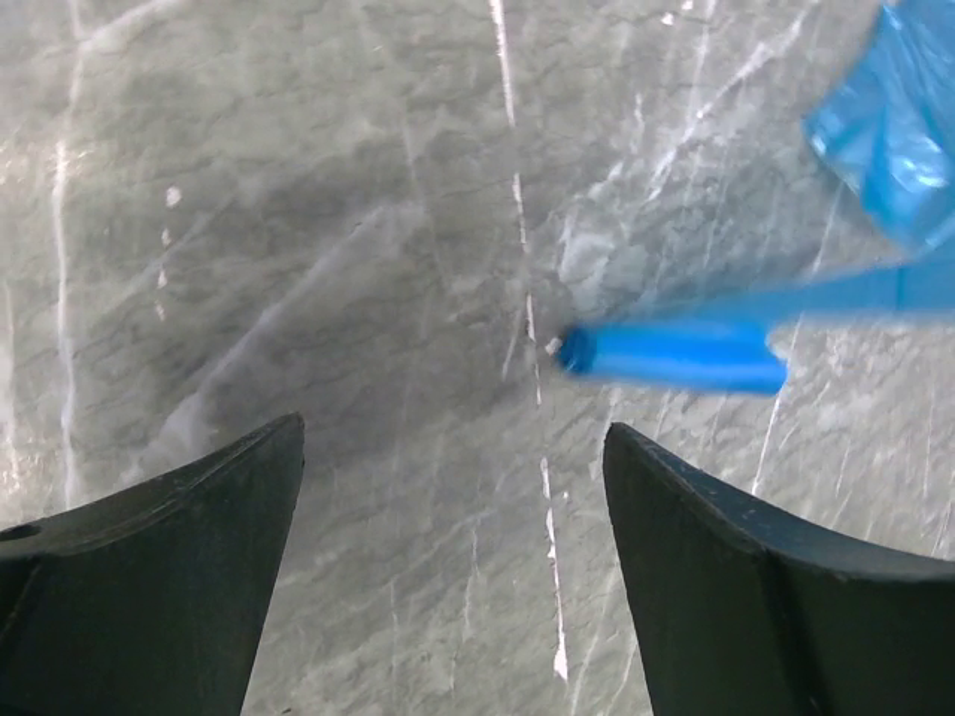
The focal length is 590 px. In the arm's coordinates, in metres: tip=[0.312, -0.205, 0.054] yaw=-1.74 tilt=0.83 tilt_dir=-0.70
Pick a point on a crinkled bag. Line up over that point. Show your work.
Crinkled bag: at (884, 127)
Where the gripper would land: (392, 394)
Error right in the picture ≈ 0.243 m
Error up in the picture ≈ 0.105 m
Picture right, in the arm's axes = (cos(yaw), sin(yaw)) = (cos(-1.74), sin(-1.74)) = (-0.168, -0.986)
Picture up, in the arm's axes = (-sin(yaw), cos(yaw)) = (0.986, -0.168)
Move = error right × picture right + error up × picture up = 0.243 × (-0.168, -0.986) + 0.105 × (0.986, -0.168) = (0.063, -0.257) m
New position = tip + move = (0.312, -0.205) + (0.063, -0.257) = (0.375, -0.462) m
Length of the move = √(0.063² + (-0.257)²) = 0.265 m
Lined up already (within 0.02 m)? 0.265 ≥ 0.02, so no
